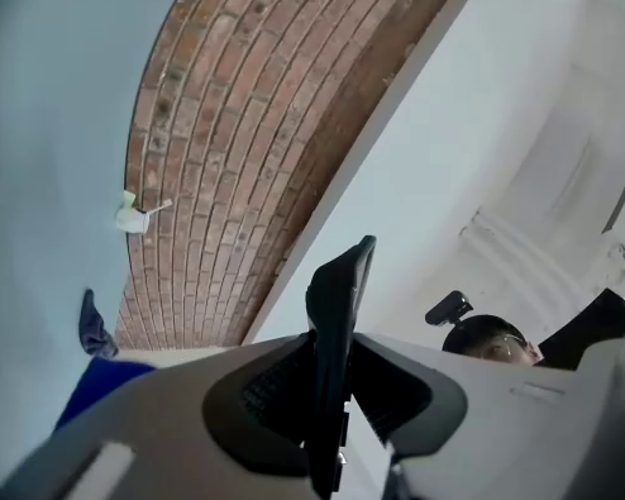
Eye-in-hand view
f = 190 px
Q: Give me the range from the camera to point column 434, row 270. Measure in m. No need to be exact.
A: In camera coordinates, point column 434, row 270 has a depth of 1.70 meters.
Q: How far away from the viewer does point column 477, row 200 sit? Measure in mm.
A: In this image, the depth of point column 477, row 200 is roughly 1106 millimeters.
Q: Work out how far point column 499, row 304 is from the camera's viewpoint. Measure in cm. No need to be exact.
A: In camera coordinates, point column 499, row 304 has a depth of 123 centimeters.
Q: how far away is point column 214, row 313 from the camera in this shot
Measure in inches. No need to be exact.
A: The distance between the lens and point column 214, row 313 is 42 inches.
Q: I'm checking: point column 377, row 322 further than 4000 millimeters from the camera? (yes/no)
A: No
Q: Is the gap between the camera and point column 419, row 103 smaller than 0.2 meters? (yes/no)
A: No
